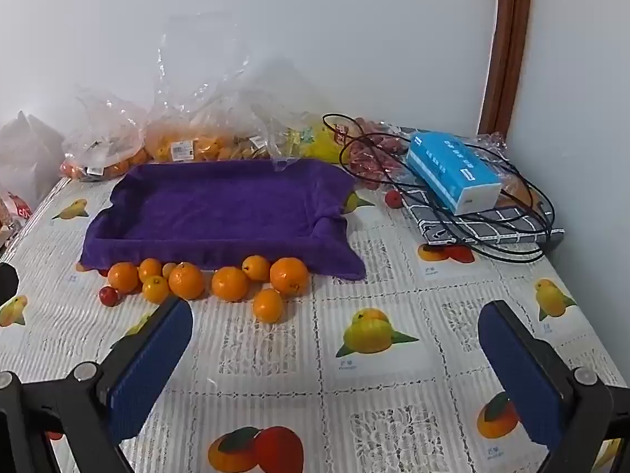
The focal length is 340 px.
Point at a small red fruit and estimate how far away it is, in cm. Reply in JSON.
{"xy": [109, 298], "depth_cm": 33.4}
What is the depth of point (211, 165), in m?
0.55
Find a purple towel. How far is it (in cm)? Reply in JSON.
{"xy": [211, 215], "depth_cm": 48.7}
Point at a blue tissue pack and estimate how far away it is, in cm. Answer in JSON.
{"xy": [462, 180], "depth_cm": 46.6}
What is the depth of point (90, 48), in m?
0.55
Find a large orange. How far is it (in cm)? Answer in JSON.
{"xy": [290, 278], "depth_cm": 36.1}
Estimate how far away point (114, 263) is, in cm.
38.0
